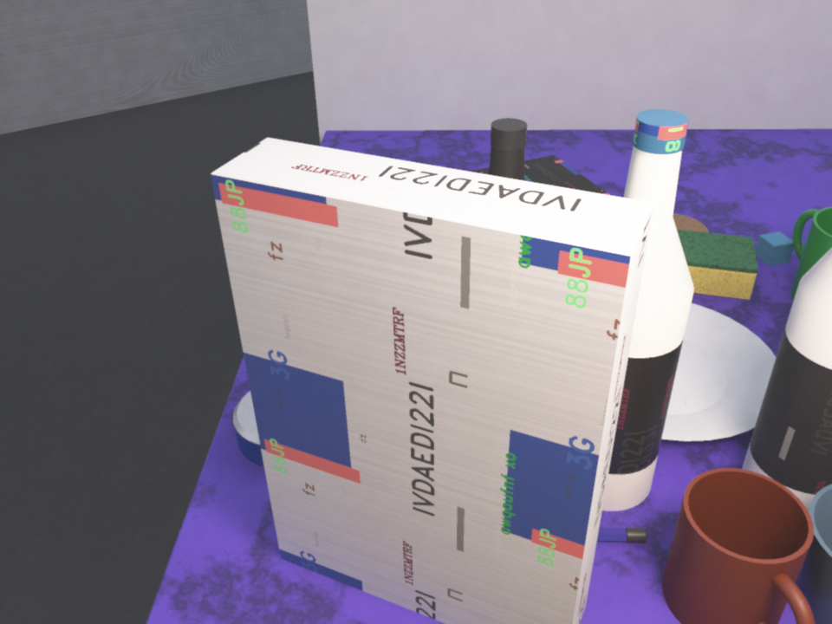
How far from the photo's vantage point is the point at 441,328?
15.15 inches

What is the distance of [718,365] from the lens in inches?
29.09

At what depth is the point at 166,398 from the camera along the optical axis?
175.3 centimetres

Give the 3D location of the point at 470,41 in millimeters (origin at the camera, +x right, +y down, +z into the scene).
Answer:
(82, -410, 1176)

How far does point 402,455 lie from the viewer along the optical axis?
17.67 inches

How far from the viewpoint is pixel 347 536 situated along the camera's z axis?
51.7 cm

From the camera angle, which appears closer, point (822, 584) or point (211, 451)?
point (822, 584)

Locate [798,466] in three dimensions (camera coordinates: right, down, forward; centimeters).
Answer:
(27.2, 11.0, 55.1)

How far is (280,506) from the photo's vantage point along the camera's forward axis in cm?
53.2

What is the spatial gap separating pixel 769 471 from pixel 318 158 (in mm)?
404

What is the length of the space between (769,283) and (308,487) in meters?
0.60

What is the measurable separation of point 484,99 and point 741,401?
704 millimetres

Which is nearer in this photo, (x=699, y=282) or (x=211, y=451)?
(x=211, y=451)

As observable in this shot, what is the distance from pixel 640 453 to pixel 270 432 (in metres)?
0.27

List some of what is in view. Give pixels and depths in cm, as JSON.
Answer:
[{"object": "box", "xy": [432, 372], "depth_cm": 40.3}]

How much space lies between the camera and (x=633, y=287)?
355 millimetres

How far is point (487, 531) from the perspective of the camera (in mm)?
453

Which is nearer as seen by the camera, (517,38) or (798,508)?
(798,508)
